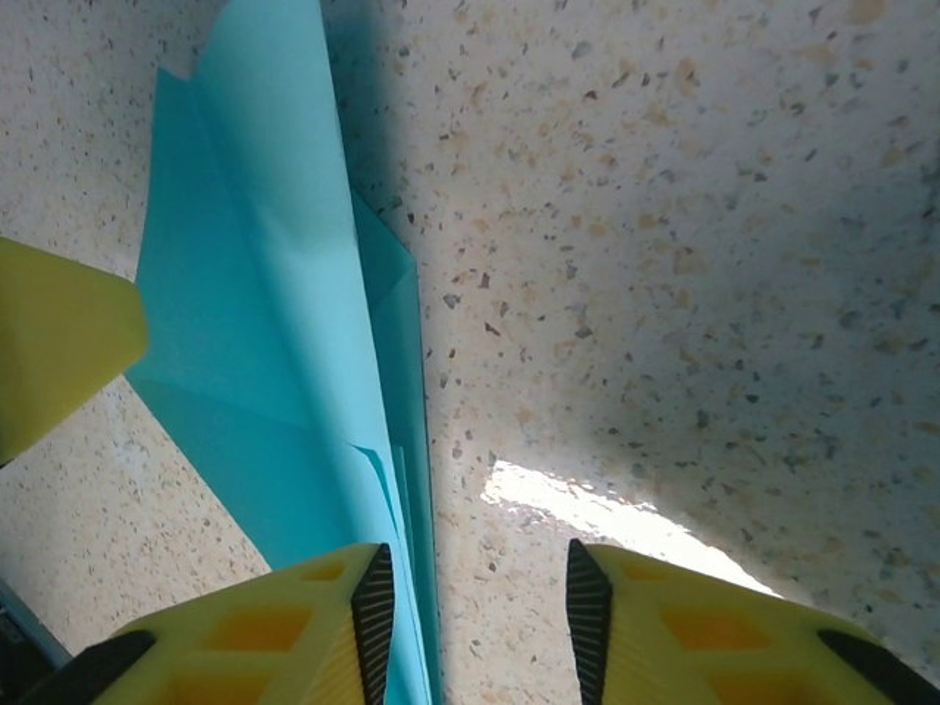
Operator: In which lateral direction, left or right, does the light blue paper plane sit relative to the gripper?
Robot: The light blue paper plane? left.
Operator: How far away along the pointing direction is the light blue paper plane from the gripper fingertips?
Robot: Looks like 3.1 inches.
